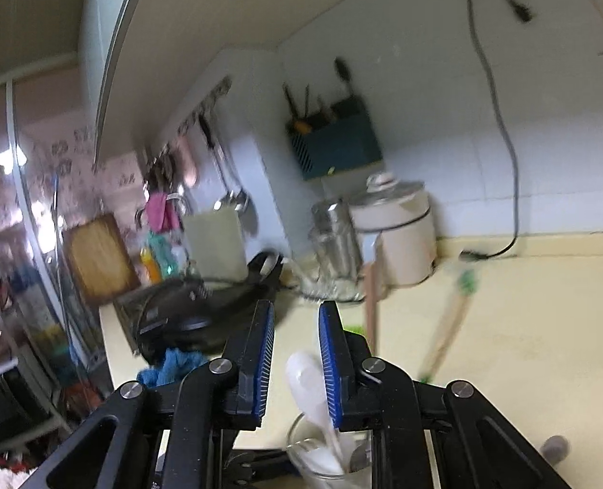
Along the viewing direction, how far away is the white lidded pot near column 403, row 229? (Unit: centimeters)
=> ~52.1 centimeters
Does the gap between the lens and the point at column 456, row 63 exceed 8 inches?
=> yep
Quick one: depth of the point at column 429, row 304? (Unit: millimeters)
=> ~477 millimeters
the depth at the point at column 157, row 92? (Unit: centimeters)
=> ~75.5 centimeters
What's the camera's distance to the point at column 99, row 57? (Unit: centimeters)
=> ~53.6 centimeters
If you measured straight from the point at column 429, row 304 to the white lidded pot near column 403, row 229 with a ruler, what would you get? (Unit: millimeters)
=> ~145 millimeters
